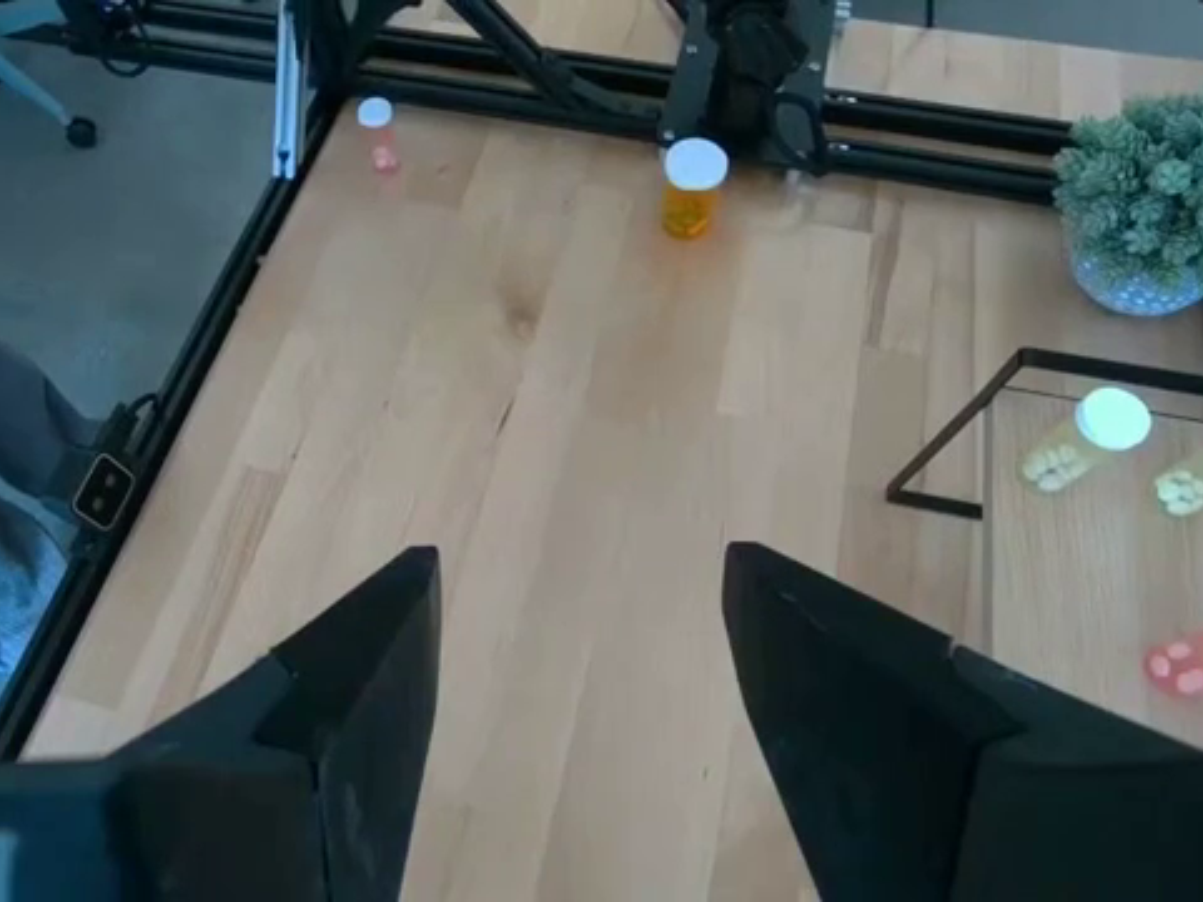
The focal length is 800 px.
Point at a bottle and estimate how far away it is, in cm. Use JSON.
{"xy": [1104, 429], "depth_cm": 33.2}
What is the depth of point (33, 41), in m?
2.09
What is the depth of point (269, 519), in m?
0.56
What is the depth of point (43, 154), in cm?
188.8
